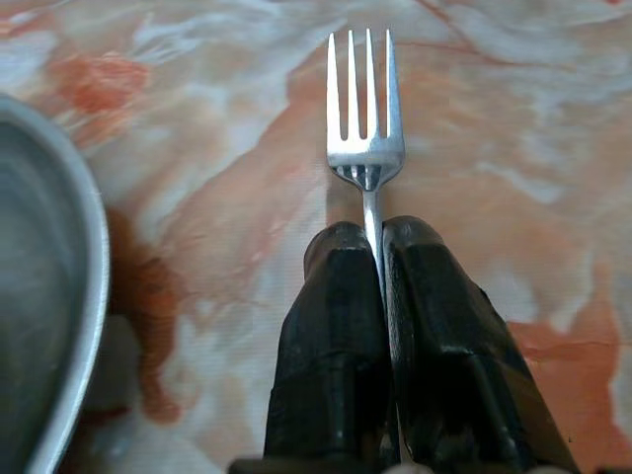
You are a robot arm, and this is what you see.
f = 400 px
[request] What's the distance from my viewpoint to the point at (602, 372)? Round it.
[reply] 11 centimetres
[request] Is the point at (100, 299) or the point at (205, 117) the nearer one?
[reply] the point at (100, 299)
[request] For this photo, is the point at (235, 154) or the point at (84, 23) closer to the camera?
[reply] the point at (235, 154)
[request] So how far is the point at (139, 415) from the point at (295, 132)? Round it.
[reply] 11 centimetres
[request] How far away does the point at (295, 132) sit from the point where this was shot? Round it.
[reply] 16 centimetres
